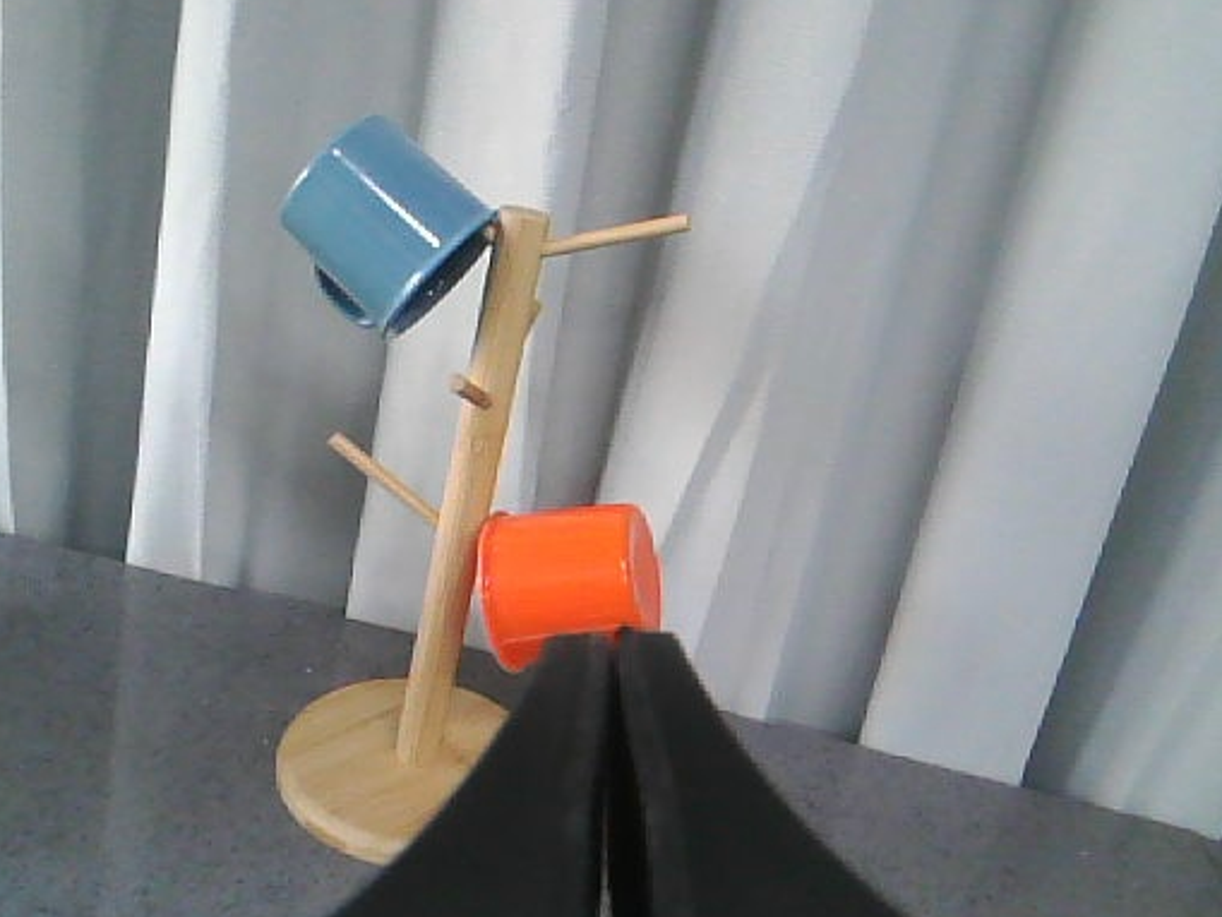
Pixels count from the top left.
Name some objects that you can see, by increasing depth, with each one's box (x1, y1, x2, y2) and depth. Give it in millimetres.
1. blue mug: [281, 115, 495, 338]; 477 mm
2. orange mug: [478, 504, 660, 672]; 513 mm
3. wooden mug tree: [276, 206, 689, 862]; 570 mm

